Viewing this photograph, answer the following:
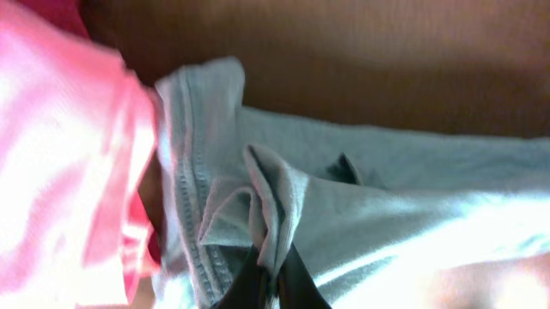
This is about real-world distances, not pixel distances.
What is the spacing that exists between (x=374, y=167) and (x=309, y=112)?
74mm

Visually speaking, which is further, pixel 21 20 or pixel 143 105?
pixel 143 105

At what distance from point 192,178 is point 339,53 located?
131 mm

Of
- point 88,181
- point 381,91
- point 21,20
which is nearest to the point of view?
point 21,20

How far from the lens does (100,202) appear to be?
123mm

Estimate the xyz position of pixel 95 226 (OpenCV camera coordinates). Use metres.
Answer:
(-0.079, 0.031, 0.121)

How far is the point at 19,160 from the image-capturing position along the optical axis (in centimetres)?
10.6

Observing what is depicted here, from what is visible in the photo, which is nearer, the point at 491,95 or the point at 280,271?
the point at 280,271

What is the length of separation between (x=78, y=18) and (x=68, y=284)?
0.123m

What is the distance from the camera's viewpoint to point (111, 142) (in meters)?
0.123

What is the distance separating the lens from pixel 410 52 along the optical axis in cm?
21.4

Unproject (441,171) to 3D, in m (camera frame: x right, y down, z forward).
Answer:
(0.147, 0.014, 0.246)

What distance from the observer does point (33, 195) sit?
110 mm

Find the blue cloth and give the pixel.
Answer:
(284,206)

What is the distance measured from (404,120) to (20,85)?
9.70 inches

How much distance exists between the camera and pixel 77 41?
0.108 metres

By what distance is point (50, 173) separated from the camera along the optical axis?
0.366 ft

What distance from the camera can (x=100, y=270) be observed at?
12.1 cm
